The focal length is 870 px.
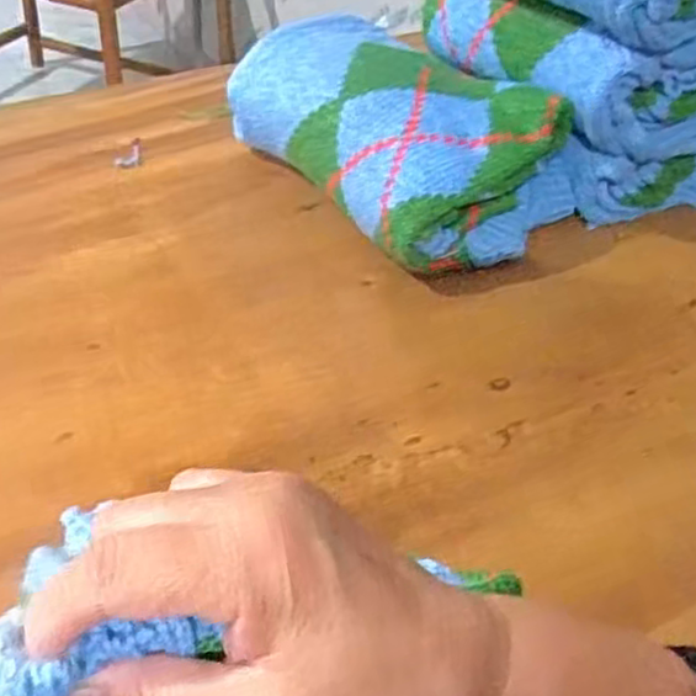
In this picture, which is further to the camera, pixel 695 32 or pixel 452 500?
pixel 695 32

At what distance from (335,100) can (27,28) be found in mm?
2308

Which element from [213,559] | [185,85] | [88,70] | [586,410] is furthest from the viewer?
[88,70]

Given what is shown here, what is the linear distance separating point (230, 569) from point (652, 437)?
36.1 cm

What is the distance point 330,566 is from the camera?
233 millimetres

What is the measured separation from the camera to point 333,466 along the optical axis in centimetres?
48.4

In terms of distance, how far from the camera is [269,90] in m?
0.673

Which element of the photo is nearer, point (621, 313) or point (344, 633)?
point (344, 633)

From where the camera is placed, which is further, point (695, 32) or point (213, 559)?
point (695, 32)

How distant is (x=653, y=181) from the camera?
68.2cm

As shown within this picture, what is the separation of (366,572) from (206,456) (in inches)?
10.05

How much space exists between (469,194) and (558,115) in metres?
0.093

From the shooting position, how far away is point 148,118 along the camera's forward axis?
771 millimetres

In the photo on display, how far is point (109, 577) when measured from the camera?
0.728ft

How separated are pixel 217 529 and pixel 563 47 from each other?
0.513 metres

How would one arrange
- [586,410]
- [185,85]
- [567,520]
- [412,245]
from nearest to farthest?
1. [567,520]
2. [586,410]
3. [412,245]
4. [185,85]

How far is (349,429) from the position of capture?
50.7 cm

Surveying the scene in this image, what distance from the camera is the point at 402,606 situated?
0.243m

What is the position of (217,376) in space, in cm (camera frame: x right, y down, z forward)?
(-7.8, 1.7, 52.9)

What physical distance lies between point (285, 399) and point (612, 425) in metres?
0.197

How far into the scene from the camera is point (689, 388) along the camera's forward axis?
1.793ft

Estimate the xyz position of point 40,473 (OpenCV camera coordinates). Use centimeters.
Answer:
(-16.2, 6.6, 46.9)

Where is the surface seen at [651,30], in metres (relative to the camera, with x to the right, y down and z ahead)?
(0.196, -0.206, 0.552)
